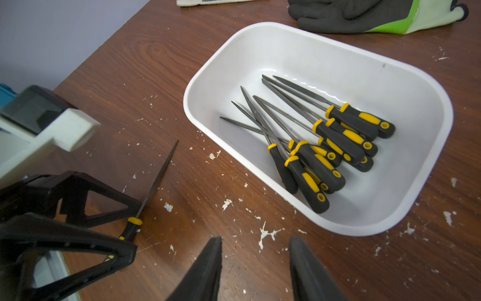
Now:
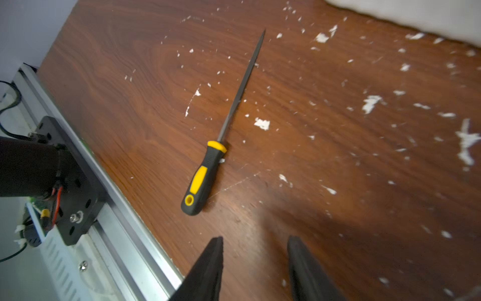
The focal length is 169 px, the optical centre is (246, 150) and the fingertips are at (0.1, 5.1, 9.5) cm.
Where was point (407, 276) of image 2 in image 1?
out of view
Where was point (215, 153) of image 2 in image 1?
[132, 226]
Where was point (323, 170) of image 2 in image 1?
[194, 244]
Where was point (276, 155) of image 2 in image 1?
[171, 231]
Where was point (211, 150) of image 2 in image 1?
[129, 224]
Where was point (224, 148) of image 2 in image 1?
[140, 221]
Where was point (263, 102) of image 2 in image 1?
[172, 192]
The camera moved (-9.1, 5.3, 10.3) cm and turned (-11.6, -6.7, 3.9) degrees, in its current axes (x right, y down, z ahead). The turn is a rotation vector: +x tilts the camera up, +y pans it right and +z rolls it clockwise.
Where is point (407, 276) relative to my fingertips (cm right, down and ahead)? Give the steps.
Match in image 1: out of view, so can't triangulate
Depth by eye ~ 10.2 cm
Right of the camera ~ 9.7 cm
Down from the camera ~ 7.1 cm
From the fingertips = (right, down, depth) - fingertips = (9.7, 7.1, 10.2) - (0.1, 5.1, 9.5) = (9.6, 2.0, 0.7) cm
Between the fingers? no
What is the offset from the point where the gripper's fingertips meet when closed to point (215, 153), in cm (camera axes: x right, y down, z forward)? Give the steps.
Match in image 1: (132, 226)
Lens distortion: small
Without the rotation = (132, 226) rotated by (11.6, 6.7, -3.9) degrees = (169, 190)
Parallax in x = 169 - 215 = -46 px
Pixels from centre = 169 - 246 = -77 px
Depth = (focal length * move right - pixels from centre * move ahead) / parallax = (169 * (-9.1) - (-77) * 10.3) / (-46) = (-1537.9 - (-793.1)) / (-46) = -744.8 / (-46) = 16.2 cm
Right of the camera = (x - centre x) * depth / focal length = (215 - 246) * 16.2 / 169 = -3.0 cm
Down from the camera = (y - centre y) * depth / focal length = (153 - 150) * 16.2 / 169 = 0.3 cm
From the fingertips = (right, down, depth) - fingertips = (-3.0, 0.3, 16.2) - (0.1, 5.1, 9.5) = (-3.1, -4.8, 6.7) cm
Between the fingers? no
